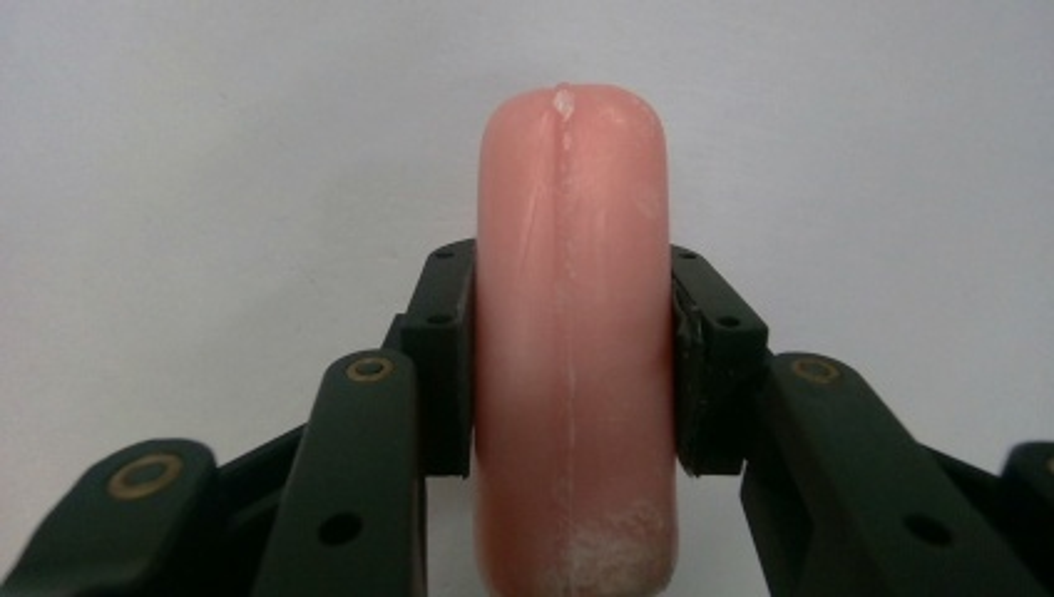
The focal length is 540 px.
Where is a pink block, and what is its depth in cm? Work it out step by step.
Pixel: (575, 516)
Opposite edges: (478, 342), (669, 338)
Apparent size = √((669 − 478)² + (342 − 338)²) = 191 px
True size ≈ 3.0 cm
Depth = focal length × true size ÷ apparent size = 540 × 3.0 ÷ 191 = 8.5 cm
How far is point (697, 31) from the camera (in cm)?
14.3
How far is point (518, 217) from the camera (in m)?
0.083
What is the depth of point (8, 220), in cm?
12.3
